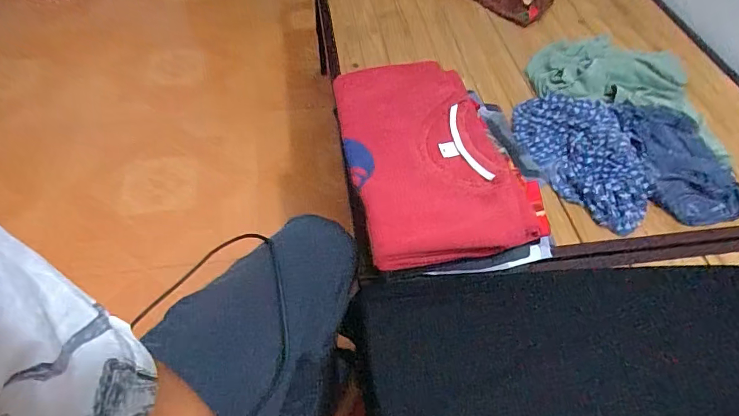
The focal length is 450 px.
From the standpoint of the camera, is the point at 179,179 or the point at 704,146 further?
the point at 179,179

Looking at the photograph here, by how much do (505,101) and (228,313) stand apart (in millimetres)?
822

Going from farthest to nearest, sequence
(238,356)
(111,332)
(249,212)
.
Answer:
1. (249,212)
2. (238,356)
3. (111,332)

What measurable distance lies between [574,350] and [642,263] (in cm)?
15.4

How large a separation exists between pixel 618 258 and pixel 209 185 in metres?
0.973

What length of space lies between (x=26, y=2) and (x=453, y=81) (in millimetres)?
1837

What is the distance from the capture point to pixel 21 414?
9.47 inches

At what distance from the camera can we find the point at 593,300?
59.6 centimetres

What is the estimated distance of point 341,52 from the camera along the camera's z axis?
42.69 inches

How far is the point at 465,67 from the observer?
41.72 inches

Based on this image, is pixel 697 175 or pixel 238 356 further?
pixel 697 175

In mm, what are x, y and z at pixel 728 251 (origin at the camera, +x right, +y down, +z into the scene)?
(505, 62, 627)

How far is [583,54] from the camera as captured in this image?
2.835ft

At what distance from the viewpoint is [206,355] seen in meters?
0.521

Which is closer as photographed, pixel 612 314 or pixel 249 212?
pixel 612 314

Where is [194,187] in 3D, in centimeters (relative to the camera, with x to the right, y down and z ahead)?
(-47.1, -5.5, 119.7)

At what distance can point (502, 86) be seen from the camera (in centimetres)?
106.1

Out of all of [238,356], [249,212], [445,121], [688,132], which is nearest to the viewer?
[238,356]

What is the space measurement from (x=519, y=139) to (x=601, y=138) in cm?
12.9

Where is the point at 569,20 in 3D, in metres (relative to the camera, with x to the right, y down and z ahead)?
(0.454, -0.425, 1.012)

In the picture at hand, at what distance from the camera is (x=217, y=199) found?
119.1 cm

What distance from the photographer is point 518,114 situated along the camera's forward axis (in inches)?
31.00

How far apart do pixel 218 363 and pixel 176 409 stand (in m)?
0.219
